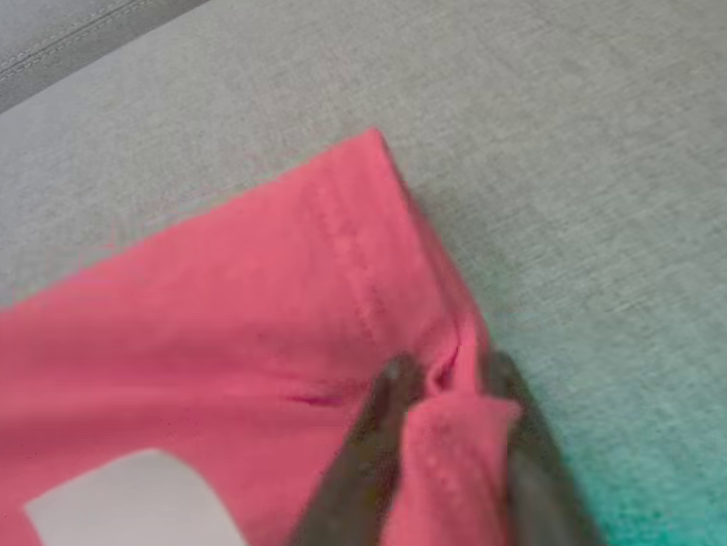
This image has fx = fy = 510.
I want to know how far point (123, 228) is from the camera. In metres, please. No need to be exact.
0.16
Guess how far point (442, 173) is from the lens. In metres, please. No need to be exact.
0.13
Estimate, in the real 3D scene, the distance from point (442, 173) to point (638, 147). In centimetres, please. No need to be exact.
5
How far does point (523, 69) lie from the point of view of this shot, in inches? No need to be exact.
6
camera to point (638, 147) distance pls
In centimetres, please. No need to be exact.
12
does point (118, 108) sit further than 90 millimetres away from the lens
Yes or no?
yes
